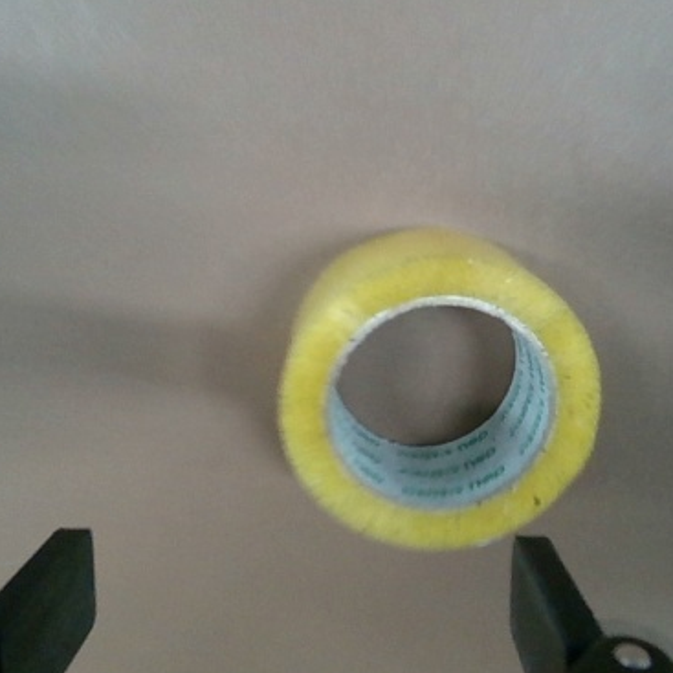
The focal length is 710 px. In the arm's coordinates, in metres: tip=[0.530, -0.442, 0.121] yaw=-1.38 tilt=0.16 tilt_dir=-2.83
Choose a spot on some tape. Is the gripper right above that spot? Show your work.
Tape: pixel (466, 490)
Spot straight below the gripper: (312, 450)
Gap right in the picture ≈ 0.052 m
Gap up in the picture ≈ -0.023 m
Picture right, in the arm's axes = (cos(yaw), sin(yaw)) = (cos(-1.38), sin(-1.38)) = (0.190, -0.982)
Picture up, in the arm's axes = (-sin(yaw), cos(yaw)) = (0.982, 0.190)
Move = gap right × picture right + gap up × picture up = 0.052 × (0.190, -0.982) + (-0.023) × (0.982, 0.190) = (-0.013, -0.055) m
Goal = tip + move = (0.530, -0.442) + (-0.013, -0.055) = (0.517, -0.497) m
Distance to move = √((-0.013)² + (-0.055)²) = 0.057 m
Lined up (within 0.02 m)? 0.057 ≥ 0.02, so no
